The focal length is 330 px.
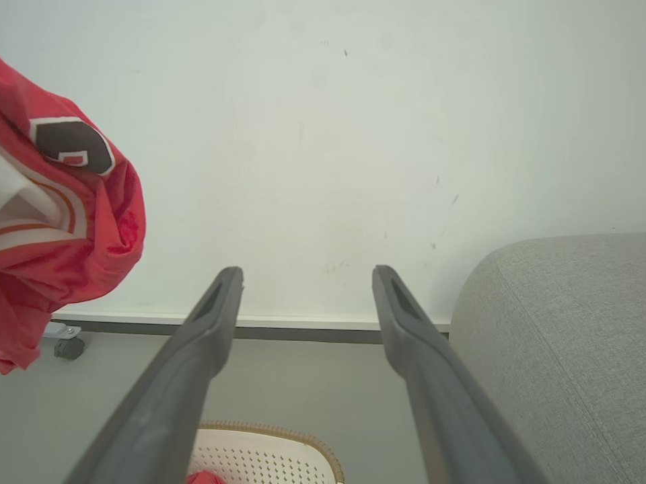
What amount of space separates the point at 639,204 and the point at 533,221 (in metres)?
0.164

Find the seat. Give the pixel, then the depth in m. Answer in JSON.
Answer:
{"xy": [615, 336], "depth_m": 0.268}

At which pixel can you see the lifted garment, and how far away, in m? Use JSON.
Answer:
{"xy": [16, 195], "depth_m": 0.155}

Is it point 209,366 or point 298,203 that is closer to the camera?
point 209,366

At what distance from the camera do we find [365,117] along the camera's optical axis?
1.786 feet

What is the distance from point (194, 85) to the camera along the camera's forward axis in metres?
0.566

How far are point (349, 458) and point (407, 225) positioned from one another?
0.418 meters

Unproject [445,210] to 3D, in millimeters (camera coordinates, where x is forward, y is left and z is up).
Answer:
(583, -217, 56)

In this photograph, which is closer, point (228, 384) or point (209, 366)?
point (209, 366)

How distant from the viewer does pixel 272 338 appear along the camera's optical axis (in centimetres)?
77.6

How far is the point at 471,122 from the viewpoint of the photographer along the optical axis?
0.521m

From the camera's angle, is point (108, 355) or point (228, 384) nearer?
point (228, 384)

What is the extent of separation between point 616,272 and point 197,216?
0.665 meters

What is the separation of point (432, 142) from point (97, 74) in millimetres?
599

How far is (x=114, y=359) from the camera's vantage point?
77.3 centimetres

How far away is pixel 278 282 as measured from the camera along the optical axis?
2.313 ft

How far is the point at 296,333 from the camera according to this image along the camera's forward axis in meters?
0.757

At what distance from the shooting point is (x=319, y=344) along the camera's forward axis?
2.469ft

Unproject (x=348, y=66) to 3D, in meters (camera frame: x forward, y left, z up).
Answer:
(0.517, -0.040, 0.270)
